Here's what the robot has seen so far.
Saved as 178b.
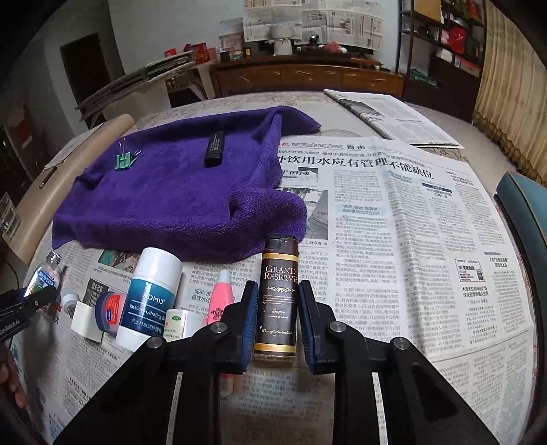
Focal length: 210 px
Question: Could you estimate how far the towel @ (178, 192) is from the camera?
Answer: Roughly 21.3 centimeters.

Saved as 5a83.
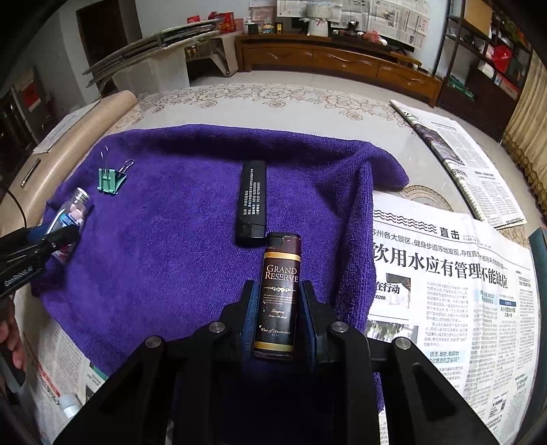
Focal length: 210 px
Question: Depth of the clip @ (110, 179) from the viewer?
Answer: It's 17.4 centimeters away.

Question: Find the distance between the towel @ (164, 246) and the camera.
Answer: Estimated at 14.6 centimeters.

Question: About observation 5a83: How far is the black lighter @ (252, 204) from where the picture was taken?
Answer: Maybe 15.0 centimeters.

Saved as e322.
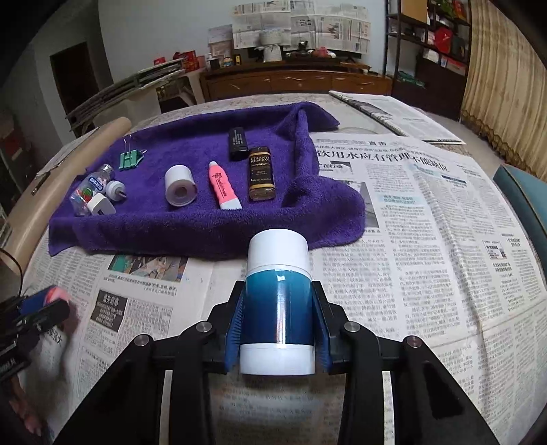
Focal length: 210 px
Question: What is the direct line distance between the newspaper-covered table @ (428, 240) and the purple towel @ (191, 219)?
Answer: approx 18.1 centimeters

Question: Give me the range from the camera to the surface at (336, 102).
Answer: Approximately 36.5 centimeters.

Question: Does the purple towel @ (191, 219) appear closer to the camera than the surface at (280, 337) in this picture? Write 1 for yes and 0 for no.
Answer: 0

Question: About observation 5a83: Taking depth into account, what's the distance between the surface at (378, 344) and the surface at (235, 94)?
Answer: It's about 37.9 centimeters.

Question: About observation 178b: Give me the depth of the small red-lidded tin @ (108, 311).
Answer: I'd say 11.8 centimeters.

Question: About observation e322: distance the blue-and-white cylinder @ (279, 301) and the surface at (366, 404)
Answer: I'd say 5.8 centimeters.

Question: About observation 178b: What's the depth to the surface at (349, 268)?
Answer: Looks like 14.9 centimeters.

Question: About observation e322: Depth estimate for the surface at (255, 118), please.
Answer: Somewhere near 25.9 centimeters.

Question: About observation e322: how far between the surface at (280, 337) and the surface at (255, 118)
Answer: My estimate is 27.0 centimeters.

